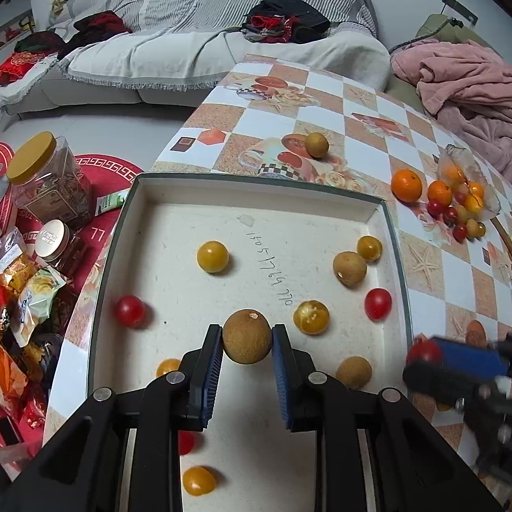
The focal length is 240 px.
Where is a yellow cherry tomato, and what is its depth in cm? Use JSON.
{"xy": [311, 317], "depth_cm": 15.1}
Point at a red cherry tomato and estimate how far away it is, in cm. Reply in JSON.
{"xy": [377, 299], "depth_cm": 16.3}
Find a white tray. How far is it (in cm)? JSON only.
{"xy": [263, 464], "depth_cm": 12.7}
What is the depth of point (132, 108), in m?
1.07
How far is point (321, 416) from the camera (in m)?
0.07
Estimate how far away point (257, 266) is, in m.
0.18
